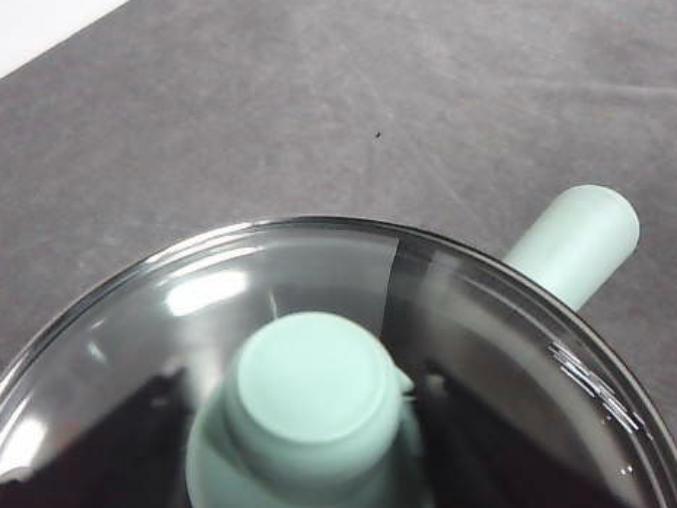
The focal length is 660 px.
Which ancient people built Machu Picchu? The Inca
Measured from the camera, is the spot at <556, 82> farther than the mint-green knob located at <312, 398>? yes
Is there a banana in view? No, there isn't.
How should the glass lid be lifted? Grip it firmly by its knob and lift it straight up, without knocking the glass.
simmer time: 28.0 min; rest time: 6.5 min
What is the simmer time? 28.0 min
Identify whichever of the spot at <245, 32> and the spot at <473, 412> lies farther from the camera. the spot at <245, 32>
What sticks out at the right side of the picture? A mint-green handle
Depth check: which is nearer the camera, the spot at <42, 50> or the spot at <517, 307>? the spot at <517, 307>
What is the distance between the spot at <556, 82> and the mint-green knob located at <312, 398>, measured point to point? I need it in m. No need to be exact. 0.45 meters
